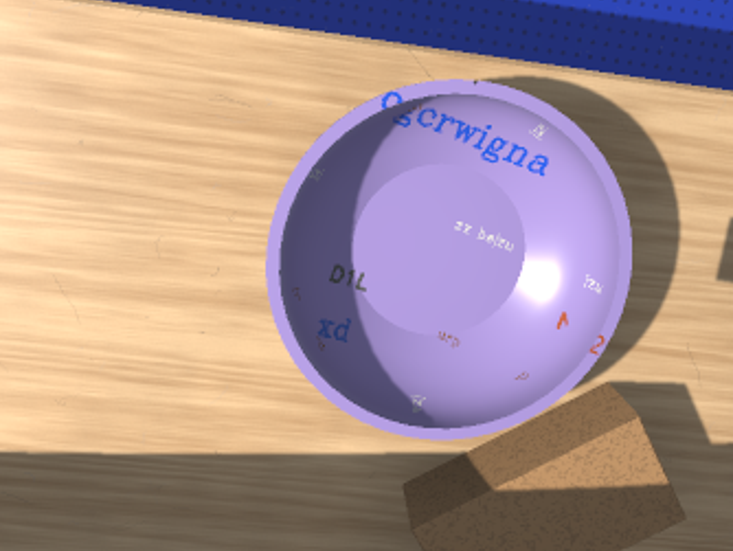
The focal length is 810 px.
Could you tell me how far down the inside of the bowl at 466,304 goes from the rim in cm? 3.2 centimetres.
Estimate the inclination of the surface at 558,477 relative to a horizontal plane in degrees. 0 degrees.
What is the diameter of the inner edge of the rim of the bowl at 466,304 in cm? 12.1 centimetres.
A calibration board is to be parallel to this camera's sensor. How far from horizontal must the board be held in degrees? 14 degrees.
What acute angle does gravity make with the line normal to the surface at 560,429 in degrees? 90 degrees.
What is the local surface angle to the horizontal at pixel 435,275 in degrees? 0 degrees.
